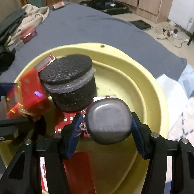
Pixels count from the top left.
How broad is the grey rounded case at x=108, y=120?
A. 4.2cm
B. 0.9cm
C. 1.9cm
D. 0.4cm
A
